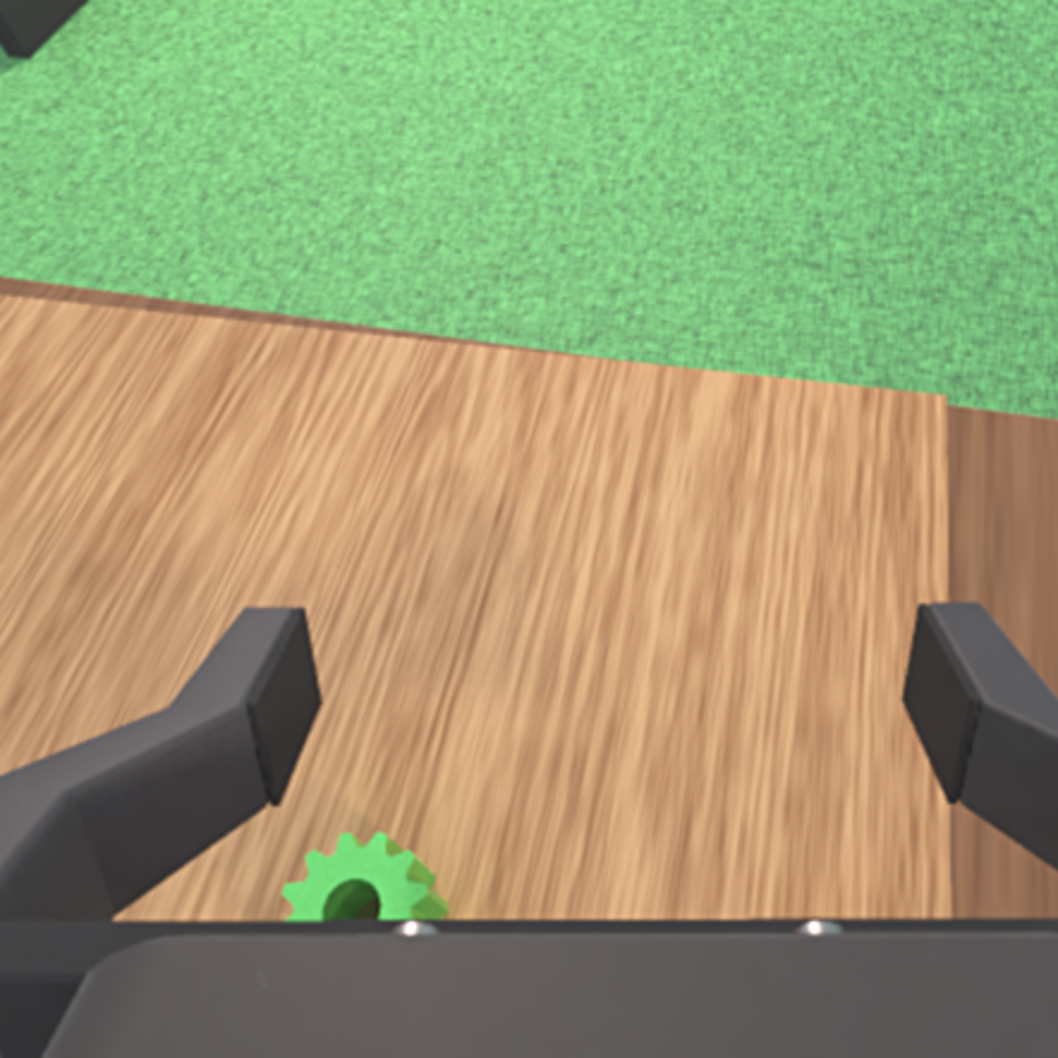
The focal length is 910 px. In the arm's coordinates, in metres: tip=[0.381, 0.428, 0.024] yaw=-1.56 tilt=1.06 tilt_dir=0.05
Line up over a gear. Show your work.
Gear: pixel (355, 882)
Where the gripper would land if it went straight down: (631, 797)
Gap right in the picture ≈ -0.053 m
Gap up in the picture ≈ -0.019 m
Picture right, in the arm's axes = (cos(yaw), sin(yaw)) = (cos(-1.56), sin(-1.56)) = (0.011, -1.000)
Picture up, in the arm's axes = (-sin(yaw), cos(yaw)) = (1.000, 0.011)
Move = gap right · picture right + gap up · picture up = -0.053 · (0.011, -1.000) + (-0.019) · (1.000, 0.011) = (-0.020, 0.053) m
Target = tip + move = (0.381, 0.428) + (-0.020, 0.053) = (0.361, 0.481) m
Length of the move = √((-0.020)² + 0.053²) = 0.057 m
Lined up already (within 0.02 m)? 0.057 ≥ 0.02, so no
